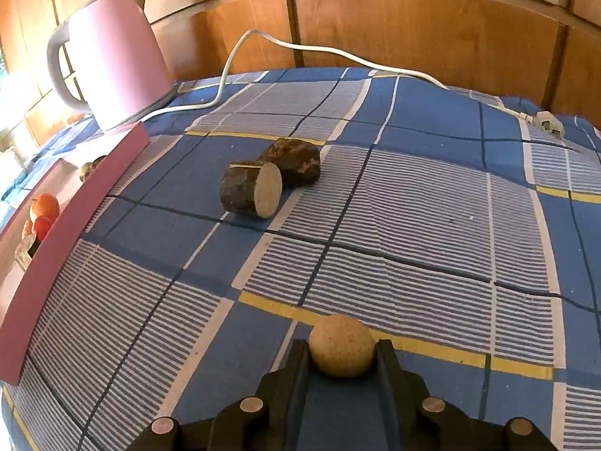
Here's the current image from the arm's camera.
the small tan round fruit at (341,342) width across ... 2.5 cm
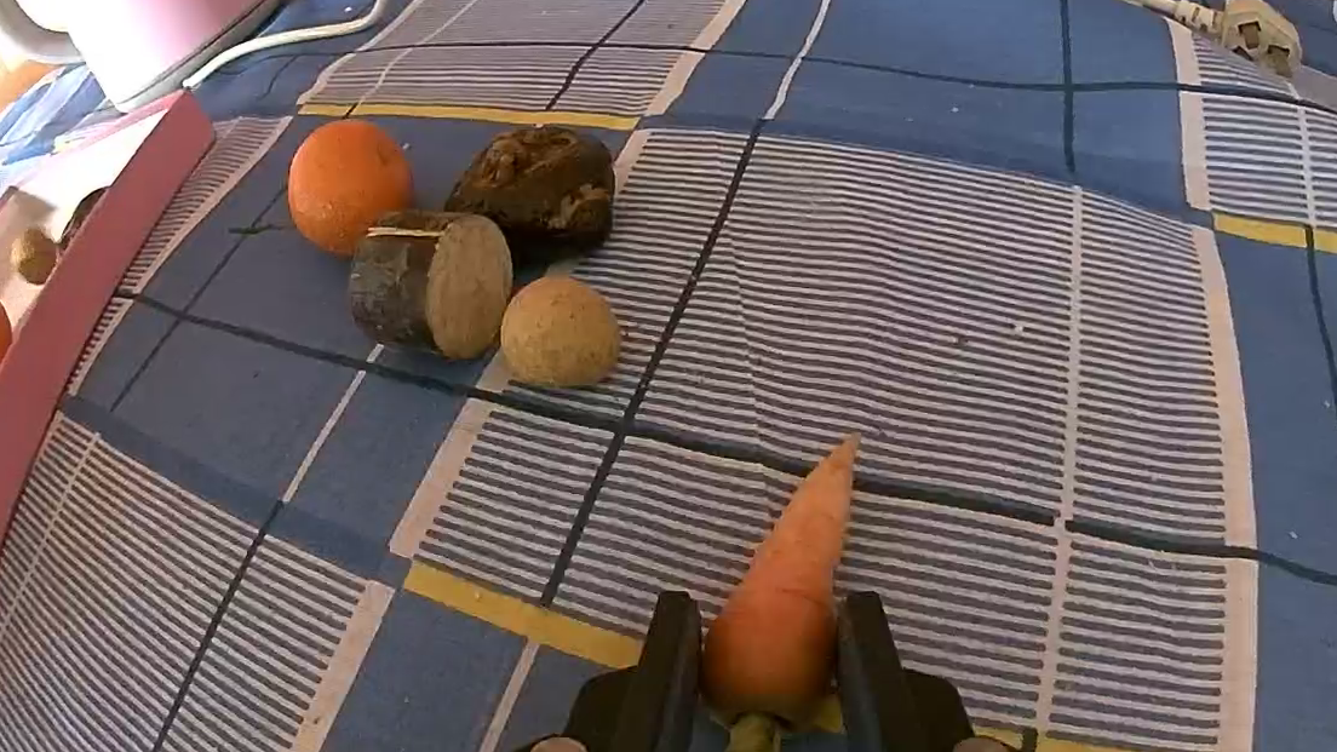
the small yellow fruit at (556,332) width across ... 2.7 cm
